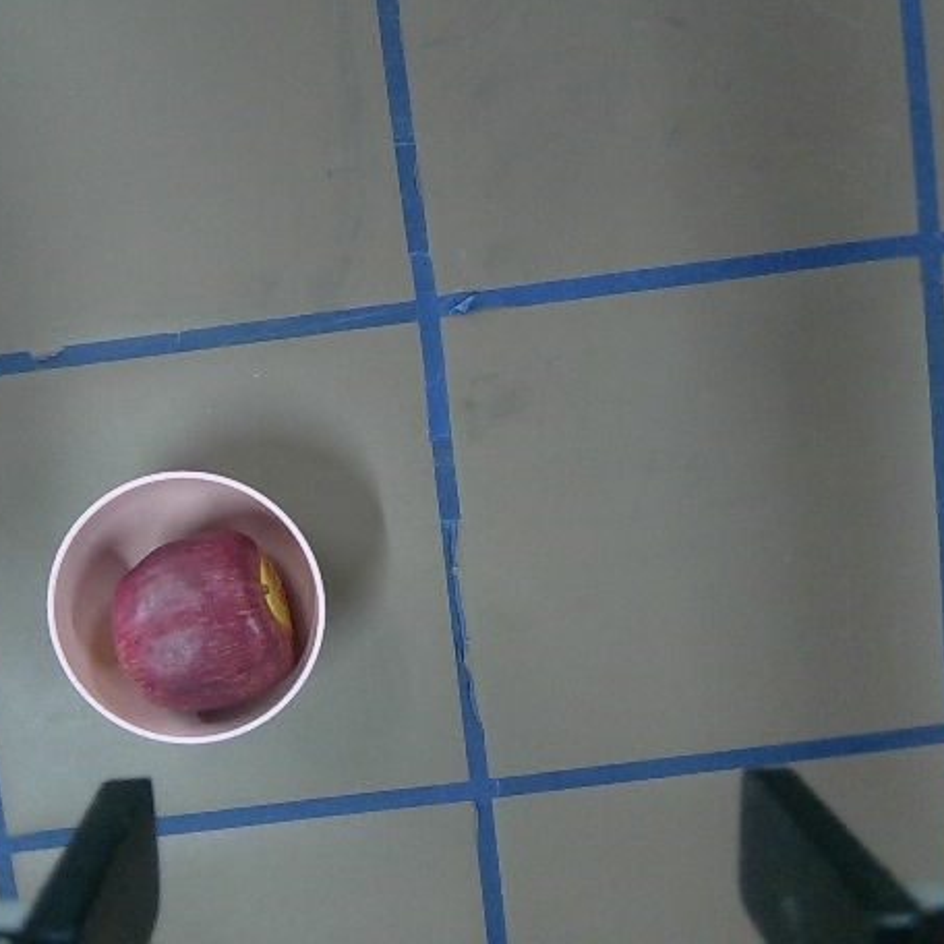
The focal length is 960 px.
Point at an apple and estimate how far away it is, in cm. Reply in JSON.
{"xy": [203, 624], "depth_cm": 39.6}
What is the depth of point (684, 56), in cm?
43.8
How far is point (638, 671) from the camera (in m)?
0.469
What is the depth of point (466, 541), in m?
0.464
